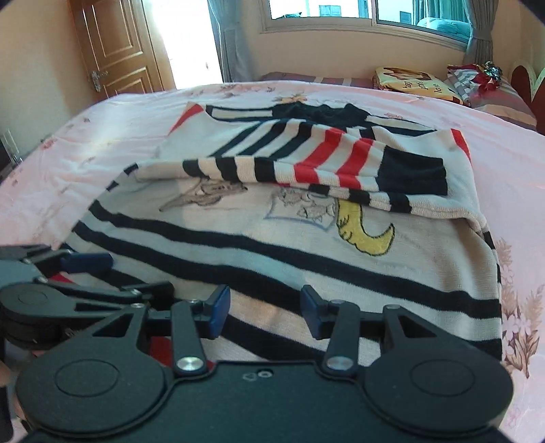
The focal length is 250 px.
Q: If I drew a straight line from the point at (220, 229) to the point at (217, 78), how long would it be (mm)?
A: 3686 mm.
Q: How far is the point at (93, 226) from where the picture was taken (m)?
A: 0.255 m.
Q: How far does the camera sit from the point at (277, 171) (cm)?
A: 24.3 cm.
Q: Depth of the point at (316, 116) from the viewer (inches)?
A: 13.8 in.
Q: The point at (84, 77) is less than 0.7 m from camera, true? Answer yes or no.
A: No.
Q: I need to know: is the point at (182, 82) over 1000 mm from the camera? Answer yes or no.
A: Yes.
